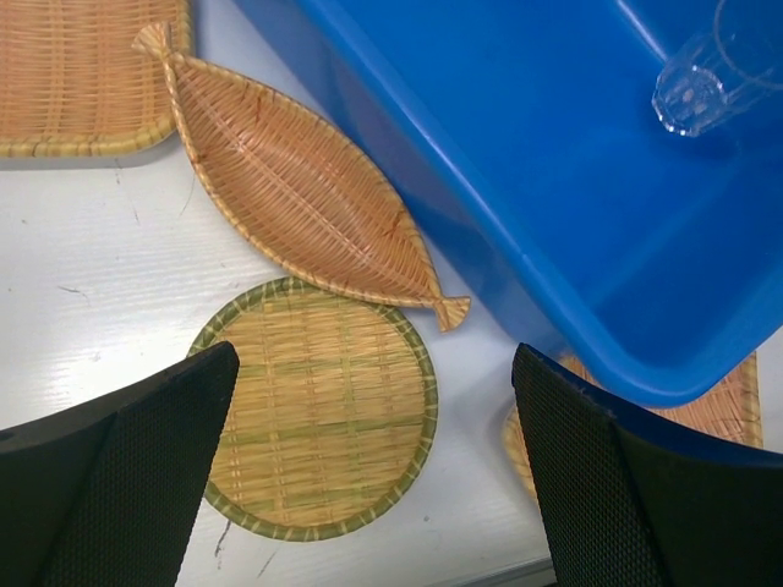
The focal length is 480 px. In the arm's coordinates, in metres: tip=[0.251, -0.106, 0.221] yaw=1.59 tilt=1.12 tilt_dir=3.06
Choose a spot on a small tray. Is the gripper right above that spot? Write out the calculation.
Small tray: at (330, 427)
Spot straight below the gripper: (327, 382)
Gap right in the image ~ 0.003 m
Gap up in the image ~ -0.031 m
Image right, in the arm's axes = (cos(yaw), sin(yaw)) = (cos(1.59), sin(1.59)) = (-0.019, 1.000)
Image up, in the arm's axes = (-sin(yaw), cos(yaw)) = (-1.000, -0.019)
Move = gap right * image right + gap up * image up = 0.003 * (-0.019, 1.000) + (-0.031) * (-1.000, -0.019) = (0.031, 0.004) m
New position = tip + move = (0.251, -0.106) + (0.031, 0.004) = (0.282, -0.102) m
Distance to move = sqrt(0.031**2 + 0.004**2) = 0.031 m
Lined up (within 0.02 m)? 0.031 >= 0.02, so no
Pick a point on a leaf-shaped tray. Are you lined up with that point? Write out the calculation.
Leaf-shaped tray: at (289, 180)
Spot straight below the gripper: (327, 382)
Gap right in the image ~ -0.034 m
Gap up in the image ~ 0.151 m
Image right, in the arm's axes = (cos(yaw), sin(yaw)) = (cos(1.59), sin(1.59)) = (-0.019, 1.000)
Image up, in the arm's axes = (-sin(yaw), cos(yaw)) = (-1.000, -0.019)
Move = gap right * image right + gap up * image up = -0.034 * (-0.019, 1.000) + 0.151 * (-1.000, -0.019) = (-0.150, -0.037) m
New position = tip + move = (0.251, -0.106) + (-0.150, -0.037) = (0.101, -0.143) m
Distance to move = sqrt((-0.150)**2 + (-0.037)**2) = 0.154 m
Lined up (within 0.02 m)? 0.154 >= 0.02, so no
